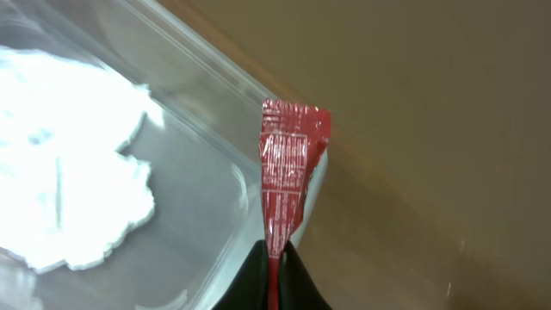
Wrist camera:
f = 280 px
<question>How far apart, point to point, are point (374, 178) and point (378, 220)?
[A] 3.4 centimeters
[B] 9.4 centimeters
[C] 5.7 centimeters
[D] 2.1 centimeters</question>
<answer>[C]</answer>
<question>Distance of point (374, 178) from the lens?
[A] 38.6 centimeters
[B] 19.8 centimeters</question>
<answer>[A]</answer>
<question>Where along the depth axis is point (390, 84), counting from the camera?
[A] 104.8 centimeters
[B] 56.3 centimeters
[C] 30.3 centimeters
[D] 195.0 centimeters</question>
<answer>[C]</answer>
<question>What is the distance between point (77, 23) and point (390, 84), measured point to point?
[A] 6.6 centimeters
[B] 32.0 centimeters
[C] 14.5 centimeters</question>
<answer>[B]</answer>
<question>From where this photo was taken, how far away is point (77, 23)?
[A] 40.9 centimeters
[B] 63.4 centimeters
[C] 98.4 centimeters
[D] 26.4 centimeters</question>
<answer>[D]</answer>
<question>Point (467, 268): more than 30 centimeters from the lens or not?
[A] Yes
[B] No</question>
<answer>[A]</answer>
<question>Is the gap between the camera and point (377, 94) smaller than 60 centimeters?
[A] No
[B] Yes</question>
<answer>[B]</answer>
